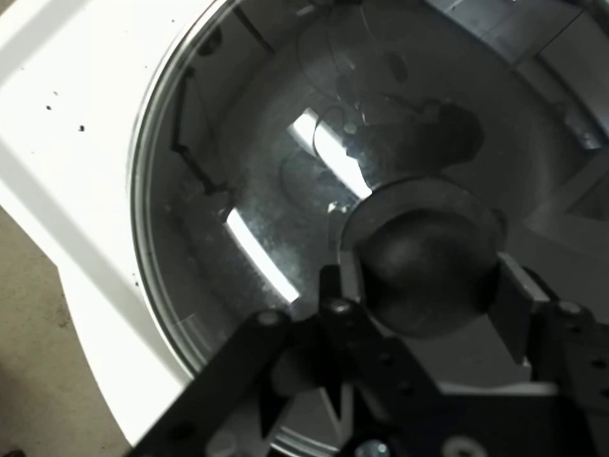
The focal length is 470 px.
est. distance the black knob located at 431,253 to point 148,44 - 26.9 centimetres.
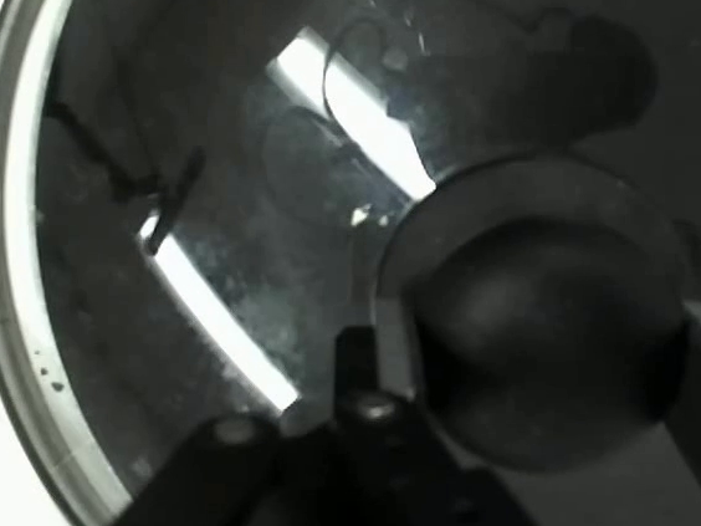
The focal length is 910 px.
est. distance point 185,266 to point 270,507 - 12.5 centimetres.
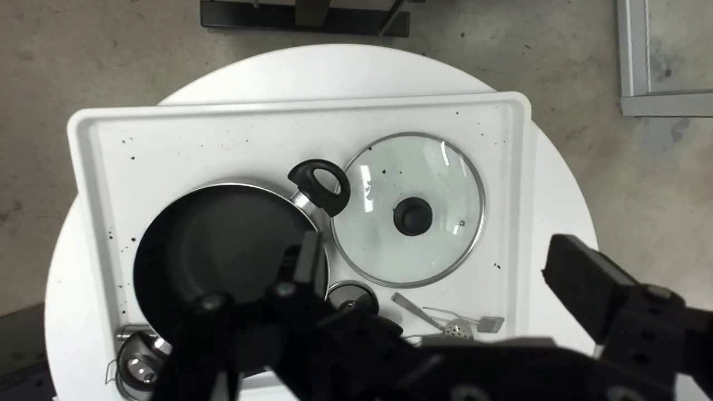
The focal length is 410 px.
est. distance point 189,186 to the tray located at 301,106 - 21.0 centimetres.
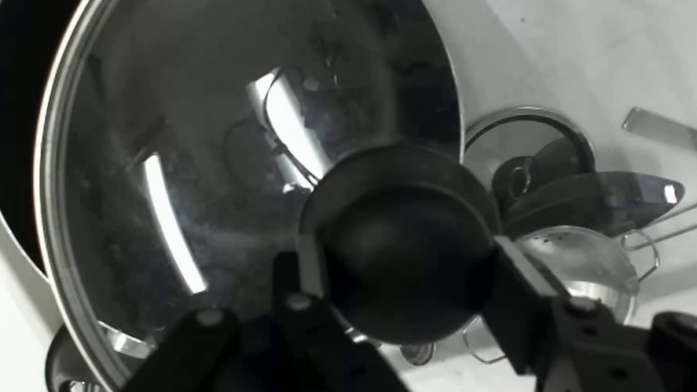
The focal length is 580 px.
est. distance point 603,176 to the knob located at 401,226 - 29.2 centimetres.
